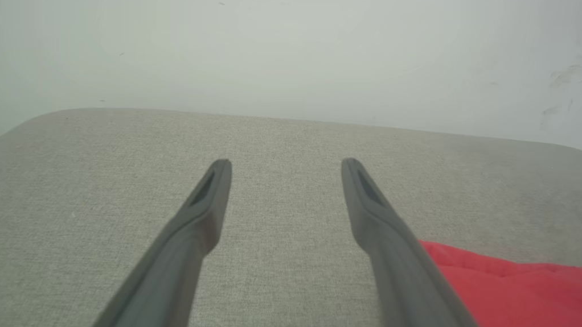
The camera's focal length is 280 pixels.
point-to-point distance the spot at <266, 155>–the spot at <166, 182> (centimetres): 12.7
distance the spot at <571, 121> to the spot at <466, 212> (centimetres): 71.1
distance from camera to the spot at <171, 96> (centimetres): 63.2
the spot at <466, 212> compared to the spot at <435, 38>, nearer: spot at <466, 212>
